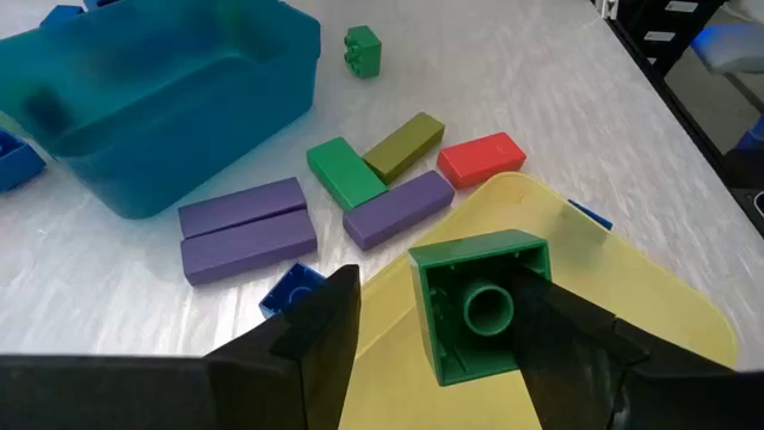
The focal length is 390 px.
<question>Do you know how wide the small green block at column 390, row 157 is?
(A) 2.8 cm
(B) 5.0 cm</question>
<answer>(A) 2.8 cm</answer>
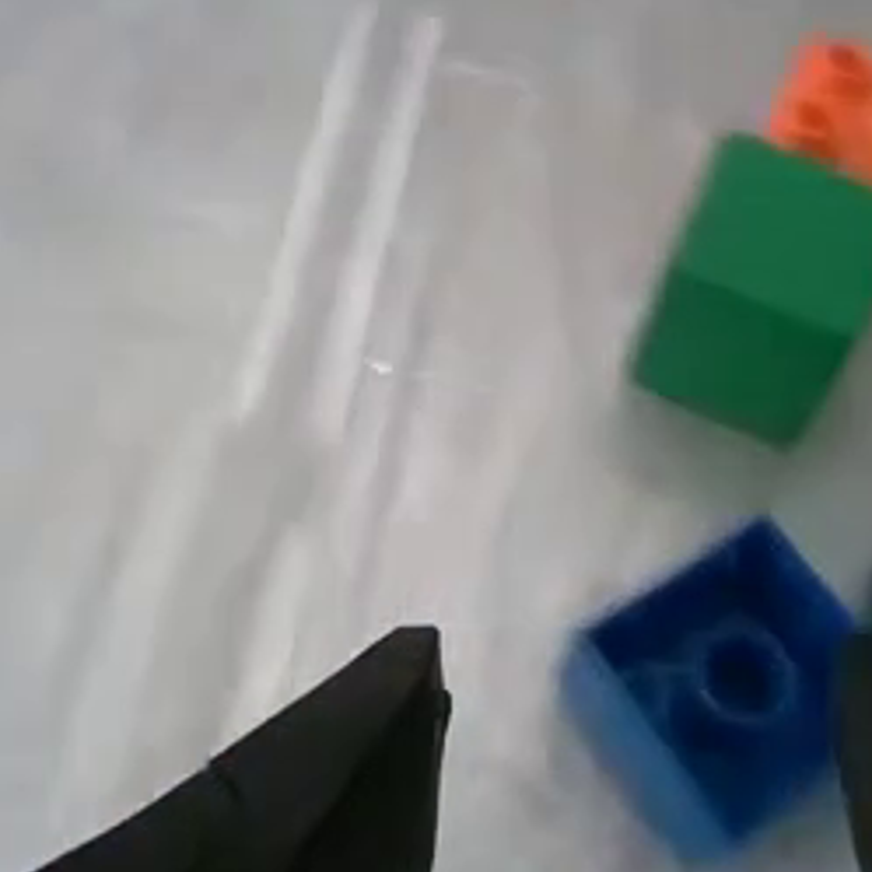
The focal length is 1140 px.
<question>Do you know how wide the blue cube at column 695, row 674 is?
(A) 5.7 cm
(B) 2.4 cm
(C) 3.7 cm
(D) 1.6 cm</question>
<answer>(C) 3.7 cm</answer>
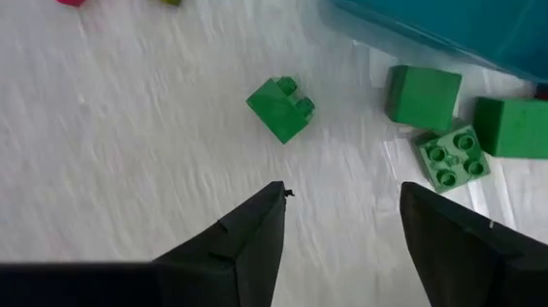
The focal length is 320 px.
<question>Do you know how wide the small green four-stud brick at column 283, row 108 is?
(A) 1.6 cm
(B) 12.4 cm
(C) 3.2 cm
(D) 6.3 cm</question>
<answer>(C) 3.2 cm</answer>
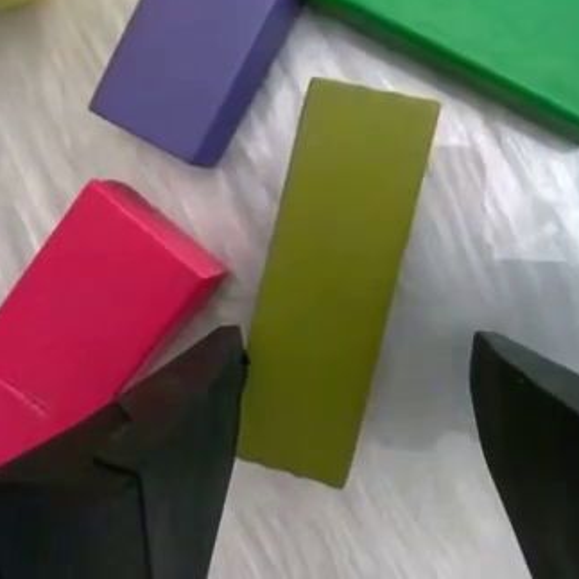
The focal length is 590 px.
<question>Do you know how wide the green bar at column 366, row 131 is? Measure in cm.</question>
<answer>2.2 cm</answer>
